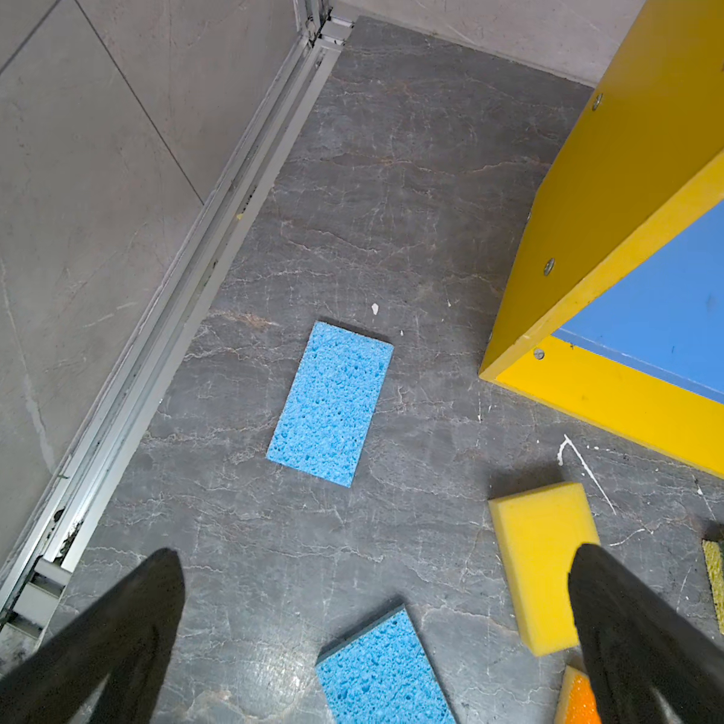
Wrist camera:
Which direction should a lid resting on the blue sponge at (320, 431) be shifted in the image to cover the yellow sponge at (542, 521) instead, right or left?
right
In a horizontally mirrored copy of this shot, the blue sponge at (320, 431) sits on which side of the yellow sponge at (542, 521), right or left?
right
